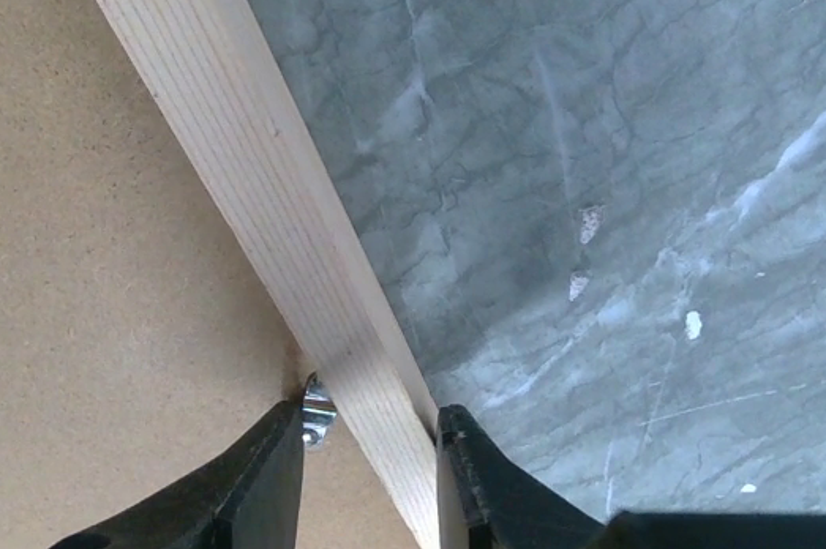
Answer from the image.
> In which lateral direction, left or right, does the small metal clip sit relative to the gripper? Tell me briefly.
Left.
